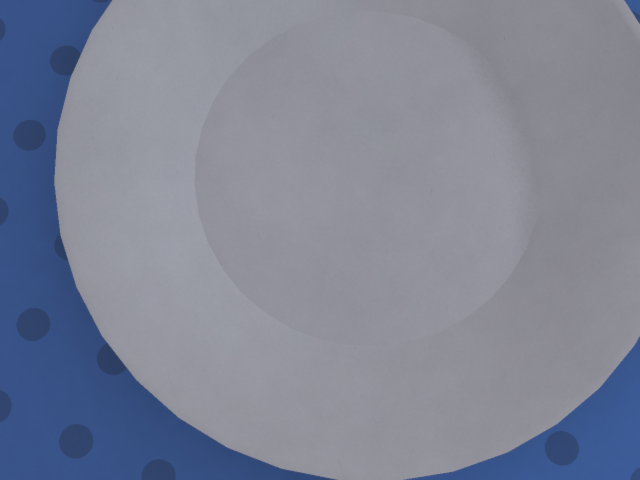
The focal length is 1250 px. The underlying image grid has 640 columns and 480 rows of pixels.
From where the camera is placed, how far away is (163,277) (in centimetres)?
41.7

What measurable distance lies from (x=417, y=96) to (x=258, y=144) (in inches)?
2.30

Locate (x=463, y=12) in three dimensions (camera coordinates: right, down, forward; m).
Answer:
(0.051, -0.081, 0.442)

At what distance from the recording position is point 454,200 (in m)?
0.431

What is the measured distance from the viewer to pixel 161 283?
416 millimetres

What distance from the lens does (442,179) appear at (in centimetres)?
43.2

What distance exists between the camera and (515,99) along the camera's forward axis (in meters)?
0.439

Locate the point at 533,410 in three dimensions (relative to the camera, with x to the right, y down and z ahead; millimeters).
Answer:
(69, 55, 401)

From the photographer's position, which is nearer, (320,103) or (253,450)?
(253,450)

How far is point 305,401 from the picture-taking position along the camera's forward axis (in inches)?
16.03

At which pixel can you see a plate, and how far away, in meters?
[359,219], 0.429 meters

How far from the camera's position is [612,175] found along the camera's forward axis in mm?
424

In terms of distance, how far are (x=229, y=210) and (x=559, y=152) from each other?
0.380 feet

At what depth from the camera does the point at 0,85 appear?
0.443 metres

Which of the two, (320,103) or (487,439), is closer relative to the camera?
(487,439)

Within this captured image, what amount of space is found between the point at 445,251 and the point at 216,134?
3.52 inches

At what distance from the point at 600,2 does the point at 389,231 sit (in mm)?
108
